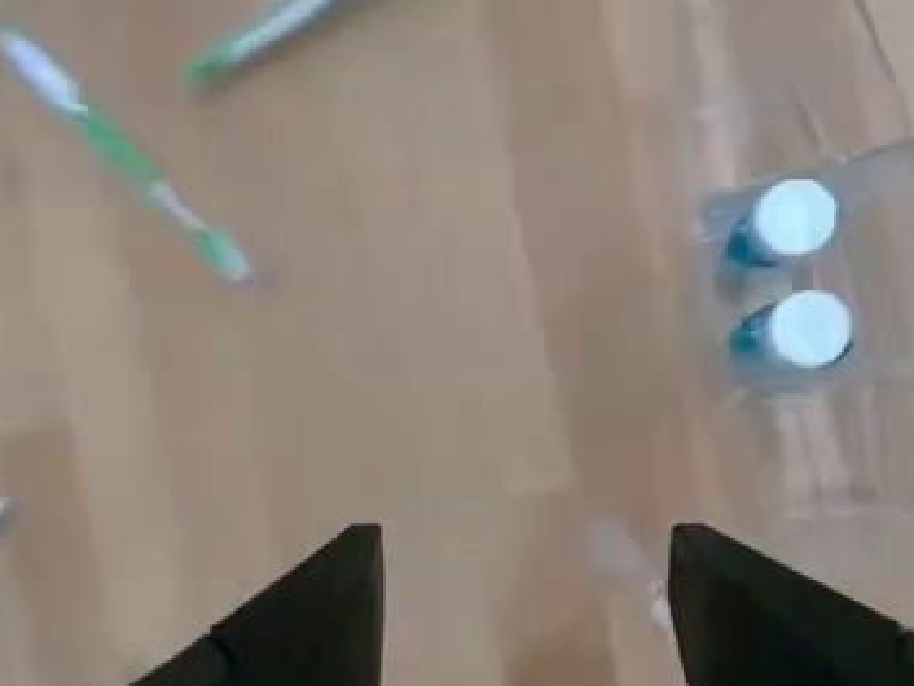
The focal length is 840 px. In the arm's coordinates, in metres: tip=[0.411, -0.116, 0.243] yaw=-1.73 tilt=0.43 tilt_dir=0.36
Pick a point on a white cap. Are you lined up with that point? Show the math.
White cap: pixel (798, 208)
Going straight down, the gripper lands at: (616, 470)
Gap right in the image ≈ 0.057 m
Gap up in the image ≈ 0.081 m
Image right, in the arm's axes = (cos(yaw), sin(yaw)) = (cos(-1.73), sin(-1.73)) = (-0.159, -0.987)
Image up, in the arm's axes = (-sin(yaw), cos(yaw)) = (0.987, -0.159)
Move = gap right * image right + gap up * image up = 0.057 * (-0.159, -0.987) + 0.081 * (0.987, -0.159) = (0.071, -0.069) m
New position = tip + move = (0.411, -0.116) + (0.071, -0.069) = (0.482, -0.185) m
Length of the move = sqrt(0.071^2 + (-0.069)^2) = 0.099 m
Lined up (within 0.02 m)? 0.099 >= 0.02, so no
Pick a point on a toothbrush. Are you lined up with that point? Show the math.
Toothbrush: pixel (37, 71)
Going straight down, the gripper lands at: (616, 470)
Gap right in the image ≈ -0.267 m
Gap up in the image ≈ 0.187 m
Image right, in the arm's axes = (cos(yaw), sin(yaw)) = (cos(-1.73), sin(-1.73)) = (-0.159, -0.987)
Image up, in the arm's axes = (-sin(yaw), cos(yaw)) = (0.987, -0.159)
Move = gap right * image right + gap up * image up = -0.267 * (-0.159, -0.987) + 0.187 * (0.987, -0.159) = (0.227, 0.234) m
New position = tip + move = (0.411, -0.116) + (0.227, 0.234) = (0.638, 0.118) m
Length of the move = sqrt(0.227^2 + 0.234^2) = 0.326 m
Lined up (within 0.02 m)? 0.326 >= 0.02, so no
